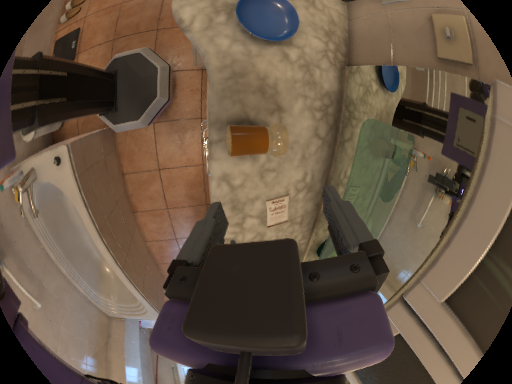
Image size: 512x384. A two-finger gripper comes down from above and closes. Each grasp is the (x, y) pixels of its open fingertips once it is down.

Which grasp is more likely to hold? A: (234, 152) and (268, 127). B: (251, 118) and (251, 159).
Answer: B

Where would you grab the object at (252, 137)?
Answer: [[255, 157], [256, 120]]

